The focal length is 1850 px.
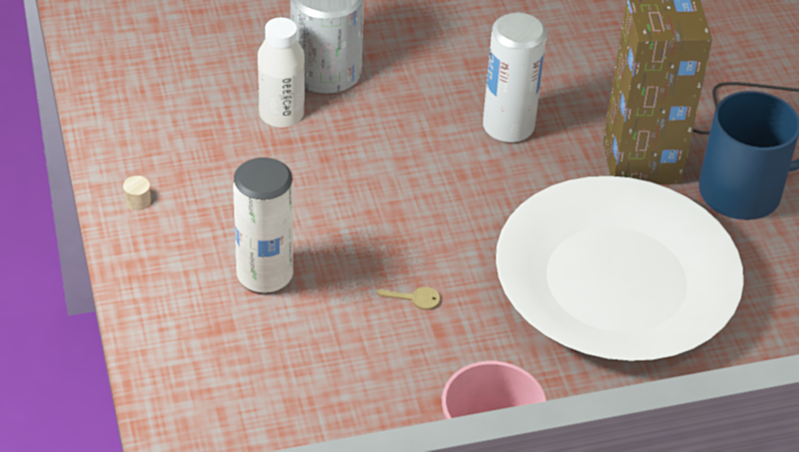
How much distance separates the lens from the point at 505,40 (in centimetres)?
179.7

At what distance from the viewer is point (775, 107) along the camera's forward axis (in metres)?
1.816

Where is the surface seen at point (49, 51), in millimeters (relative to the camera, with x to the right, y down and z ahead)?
(-370, -185, 1958)

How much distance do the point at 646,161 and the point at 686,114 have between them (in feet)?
0.228

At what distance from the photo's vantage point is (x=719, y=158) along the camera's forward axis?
70.57 inches

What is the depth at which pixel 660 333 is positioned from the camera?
171.3cm

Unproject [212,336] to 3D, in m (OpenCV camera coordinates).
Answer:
(-0.171, 0.101, 1.700)

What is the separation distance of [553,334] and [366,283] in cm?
18.9

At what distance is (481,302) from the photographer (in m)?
1.741

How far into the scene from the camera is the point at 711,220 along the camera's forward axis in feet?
5.884

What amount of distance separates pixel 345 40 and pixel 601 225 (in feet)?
1.055

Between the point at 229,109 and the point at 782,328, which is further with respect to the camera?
the point at 229,109

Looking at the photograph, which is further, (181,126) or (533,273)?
(181,126)

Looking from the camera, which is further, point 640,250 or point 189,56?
point 189,56

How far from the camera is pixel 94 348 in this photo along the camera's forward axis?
2518 mm

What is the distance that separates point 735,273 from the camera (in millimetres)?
1749

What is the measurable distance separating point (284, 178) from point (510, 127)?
12.19 inches
